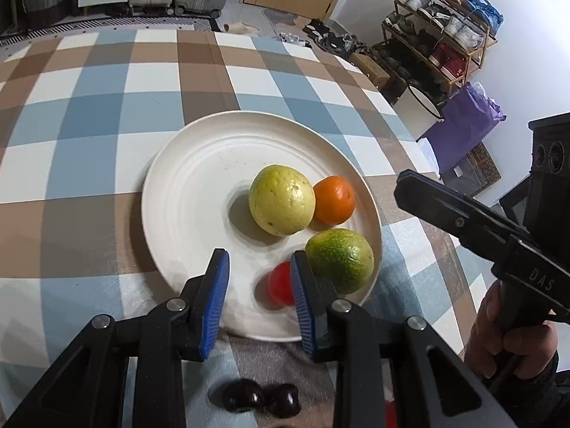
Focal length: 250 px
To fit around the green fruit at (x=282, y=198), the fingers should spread 4.6 centimetres.
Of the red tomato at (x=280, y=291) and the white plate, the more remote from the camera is the white plate.
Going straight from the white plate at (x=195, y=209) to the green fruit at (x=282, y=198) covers 6.7 centimetres.
